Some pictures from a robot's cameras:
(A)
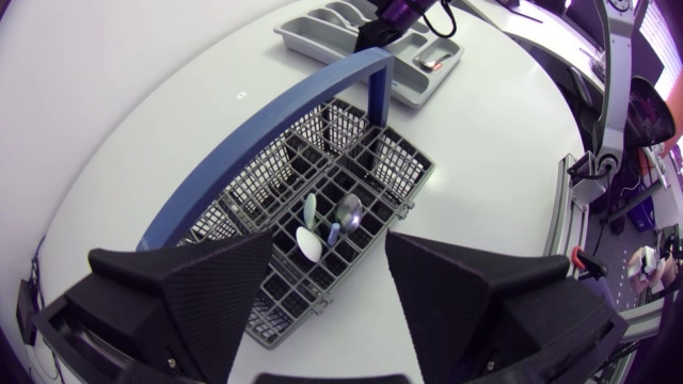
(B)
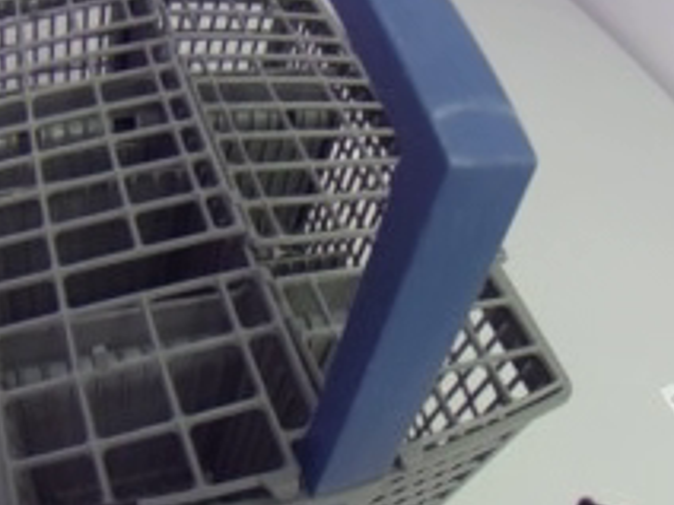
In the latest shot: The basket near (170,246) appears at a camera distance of 0.185 metres.
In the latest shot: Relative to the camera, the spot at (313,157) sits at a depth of 0.237 metres.
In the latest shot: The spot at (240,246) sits 0.192 metres from the camera.
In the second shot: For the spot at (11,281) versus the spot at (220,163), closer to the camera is the spot at (11,281).
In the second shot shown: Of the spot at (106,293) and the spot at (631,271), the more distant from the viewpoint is the spot at (631,271).
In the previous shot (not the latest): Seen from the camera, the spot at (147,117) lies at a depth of 0.425 metres.
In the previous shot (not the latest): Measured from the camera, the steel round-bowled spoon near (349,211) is 0.174 metres away.
